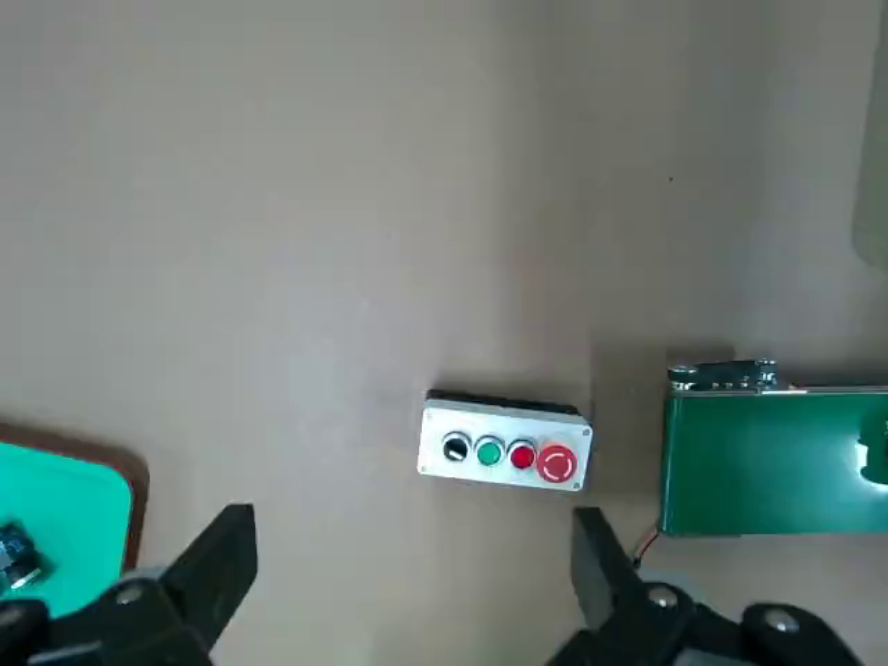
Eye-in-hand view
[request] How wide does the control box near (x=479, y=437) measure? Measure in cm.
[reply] About 8.9 centimetres
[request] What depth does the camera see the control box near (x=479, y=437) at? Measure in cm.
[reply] About 53.6 centimetres
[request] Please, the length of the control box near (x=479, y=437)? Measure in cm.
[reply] About 17.0 centimetres
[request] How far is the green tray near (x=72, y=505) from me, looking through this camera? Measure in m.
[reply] About 0.605 metres
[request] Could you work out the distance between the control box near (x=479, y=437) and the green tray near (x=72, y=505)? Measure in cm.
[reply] About 47.0 centimetres
